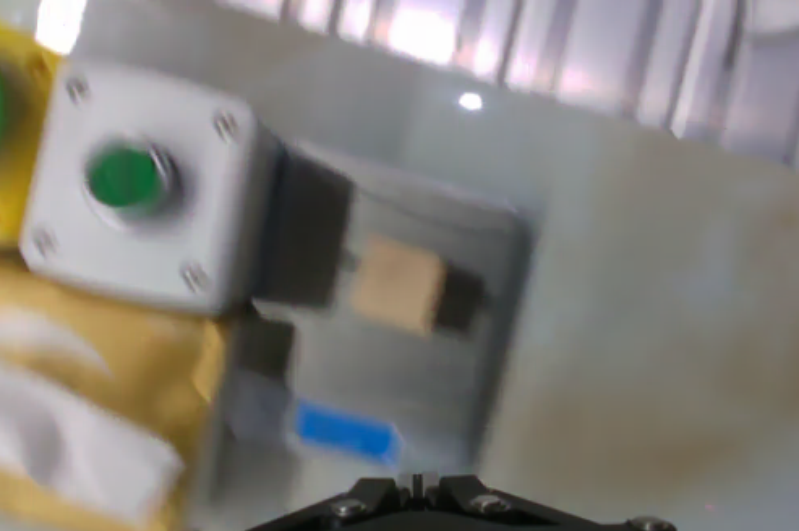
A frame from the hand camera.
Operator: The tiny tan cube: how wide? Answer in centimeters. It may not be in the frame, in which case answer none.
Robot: 3.5
